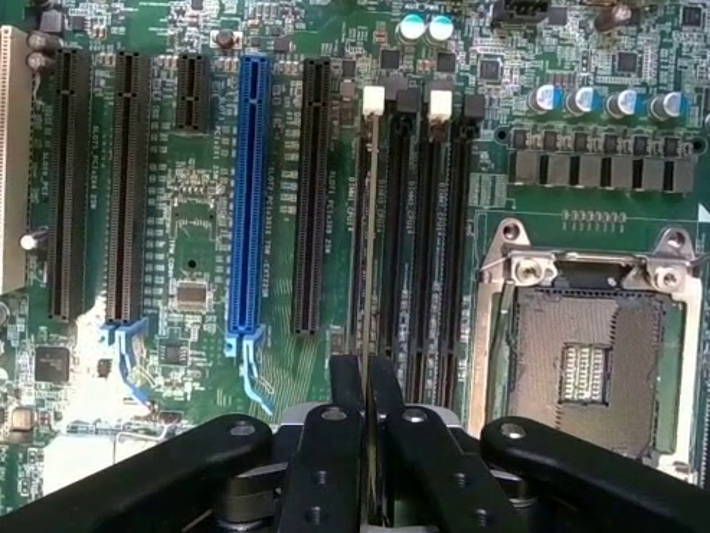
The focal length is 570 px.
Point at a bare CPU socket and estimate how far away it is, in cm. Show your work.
Location: (588, 353)
Endpoints: (473, 341), (699, 353)
Apparent size = √((699 - 473)² + (353 - 341)²) = 226 px
Physical size ≈ 7.7 cm
Depth = focal length × physical size / apparent size = 570 × 7.7 / 226 = 19.4 cm
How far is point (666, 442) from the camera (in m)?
0.191
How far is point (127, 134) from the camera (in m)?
0.185
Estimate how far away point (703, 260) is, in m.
0.180
